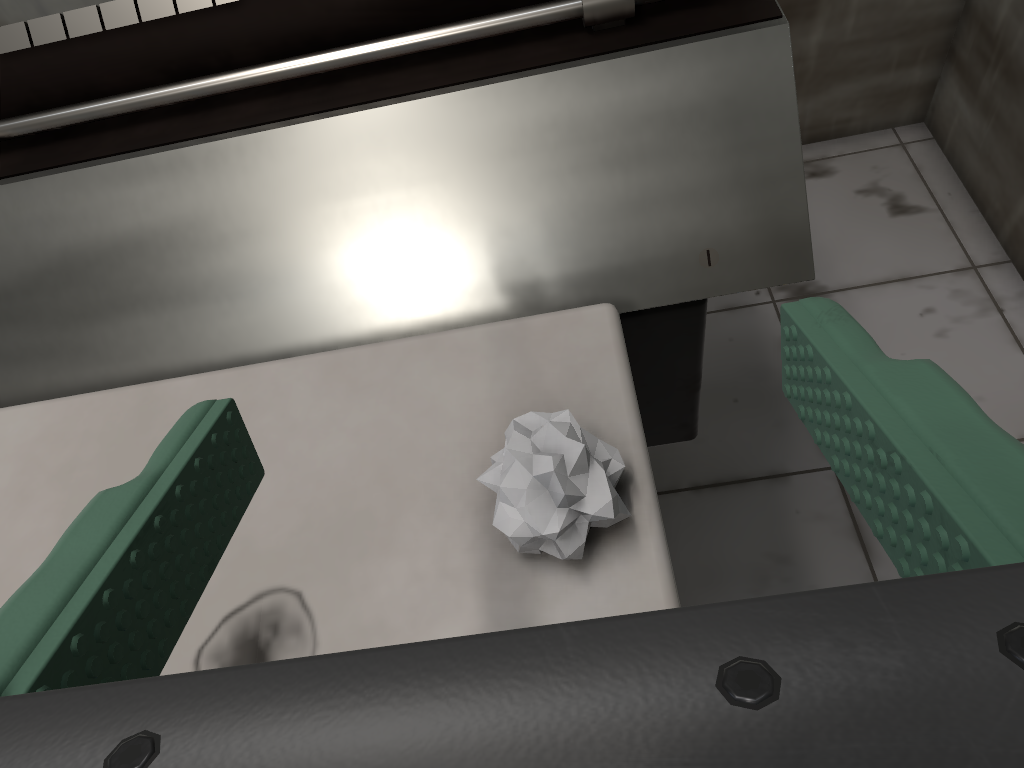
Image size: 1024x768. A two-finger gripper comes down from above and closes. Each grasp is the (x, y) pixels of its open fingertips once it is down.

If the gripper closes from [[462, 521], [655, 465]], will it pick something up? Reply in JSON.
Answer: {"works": true}

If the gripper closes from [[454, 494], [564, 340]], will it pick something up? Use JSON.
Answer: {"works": false, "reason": "slips"}

